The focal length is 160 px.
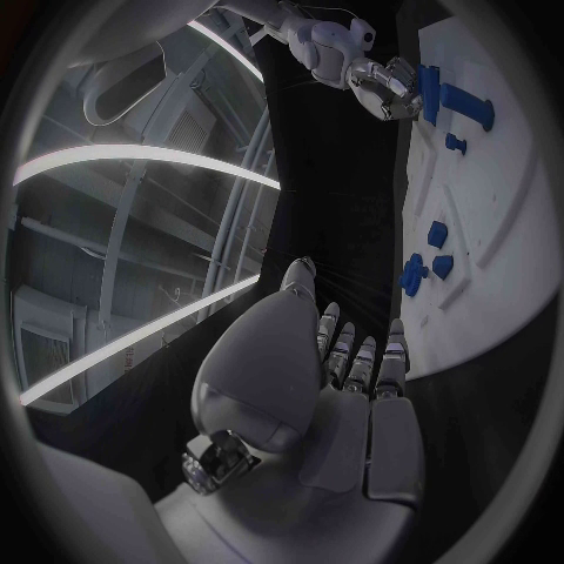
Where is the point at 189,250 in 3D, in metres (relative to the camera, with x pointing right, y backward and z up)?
(-1.368, -2.083, 0.370)

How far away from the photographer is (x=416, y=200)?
17.0cm

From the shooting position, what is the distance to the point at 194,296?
2.28 m

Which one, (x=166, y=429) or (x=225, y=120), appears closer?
(x=166, y=429)

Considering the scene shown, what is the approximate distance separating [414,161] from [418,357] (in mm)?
235

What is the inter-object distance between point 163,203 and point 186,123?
0.98m

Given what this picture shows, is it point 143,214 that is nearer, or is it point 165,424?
point 165,424

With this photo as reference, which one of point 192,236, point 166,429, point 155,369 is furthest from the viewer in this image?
point 192,236

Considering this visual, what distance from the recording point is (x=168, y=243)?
1.82m

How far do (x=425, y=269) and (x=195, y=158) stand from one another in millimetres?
1658

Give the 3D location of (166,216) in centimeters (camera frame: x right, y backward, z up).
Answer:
(-145.2, -160.7, 65.0)

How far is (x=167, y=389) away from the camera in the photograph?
59.6 cm

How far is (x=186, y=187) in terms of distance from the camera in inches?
73.42

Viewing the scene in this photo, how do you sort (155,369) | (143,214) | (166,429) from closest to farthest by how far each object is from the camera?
(166,429), (155,369), (143,214)

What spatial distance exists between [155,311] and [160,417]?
195.6 centimetres

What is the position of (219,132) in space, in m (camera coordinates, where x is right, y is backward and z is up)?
(-1.042, -2.026, 1.927)

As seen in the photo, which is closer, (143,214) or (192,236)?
(143,214)

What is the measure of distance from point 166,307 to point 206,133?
2.17m

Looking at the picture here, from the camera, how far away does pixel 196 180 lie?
1.97 metres

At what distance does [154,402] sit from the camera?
0.52 metres

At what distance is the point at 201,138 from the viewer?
181.9cm

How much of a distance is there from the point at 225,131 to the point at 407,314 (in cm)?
300.7

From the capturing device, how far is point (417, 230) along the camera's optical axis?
18.4 centimetres
